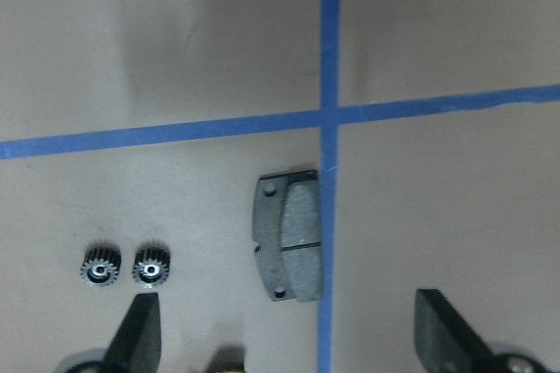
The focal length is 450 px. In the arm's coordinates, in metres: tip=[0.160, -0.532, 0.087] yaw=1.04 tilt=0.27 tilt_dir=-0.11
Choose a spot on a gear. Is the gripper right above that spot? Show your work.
Gear: pixel (103, 261)
Going straight down, the gripper lands at: (250, 177)
Error right in the picture ≈ -0.086 m
Error up in the picture ≈ -0.043 m
Picture right, in the arm's axes = (cos(yaw), sin(yaw)) = (cos(1.04), sin(1.04)) = (0.506, 0.862)
Picture up, in the arm's axes = (-sin(yaw), cos(yaw)) = (-0.862, 0.506)
Move = error right × picture right + error up × picture up = -0.086 × (0.506, 0.862) + (-0.043) × (-0.862, 0.506) = (-0.006, -0.096) m
Goal = tip + move = (0.160, -0.532) + (-0.006, -0.096) = (0.154, -0.628) m
Distance to move = √((-0.006)² + (-0.096)²) = 0.096 m
Lined up (within 0.02 m)? 0.096 ≥ 0.02, so no
